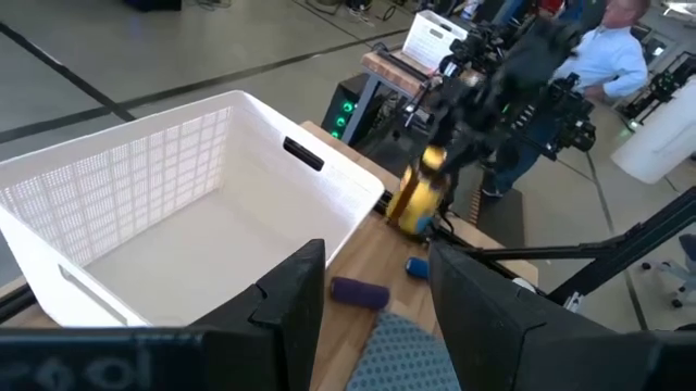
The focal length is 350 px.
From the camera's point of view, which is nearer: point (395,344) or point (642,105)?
point (395,344)
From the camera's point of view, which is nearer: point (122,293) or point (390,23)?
point (122,293)
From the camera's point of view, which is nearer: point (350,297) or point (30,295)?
point (30,295)
